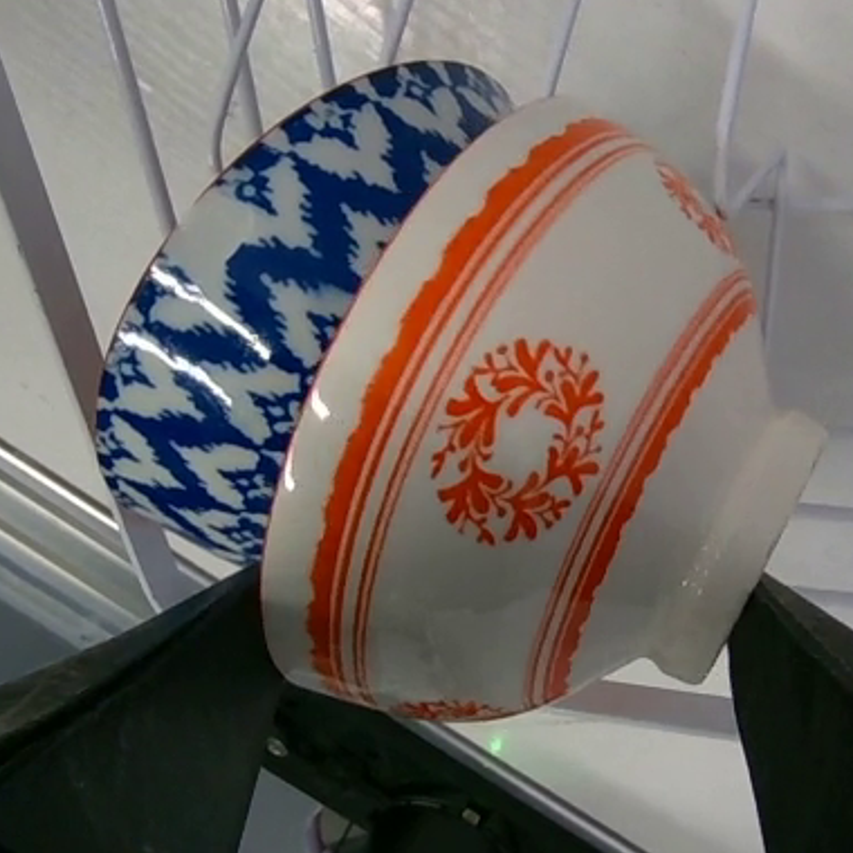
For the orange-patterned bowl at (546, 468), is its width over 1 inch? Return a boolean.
True

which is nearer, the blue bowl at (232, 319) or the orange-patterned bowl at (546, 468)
The orange-patterned bowl.

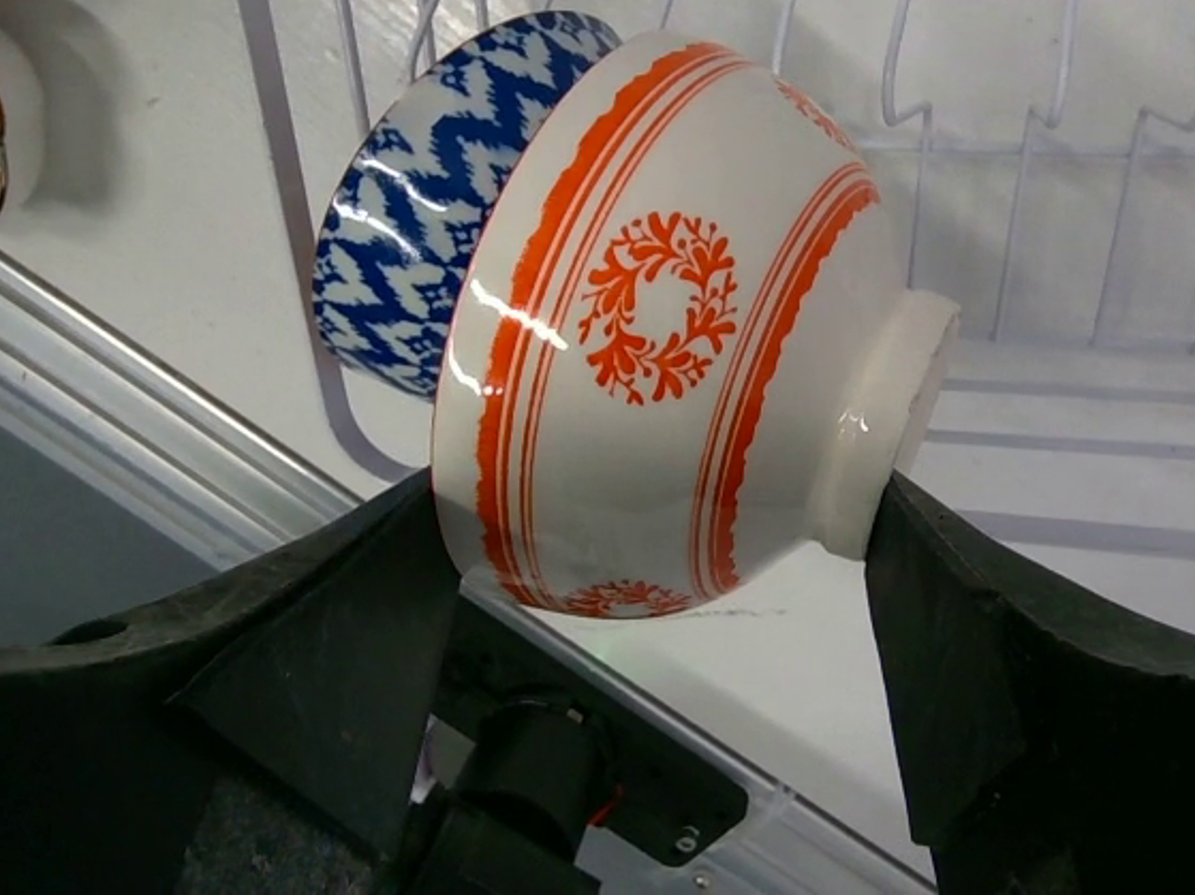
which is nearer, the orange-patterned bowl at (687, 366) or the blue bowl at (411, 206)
The orange-patterned bowl.

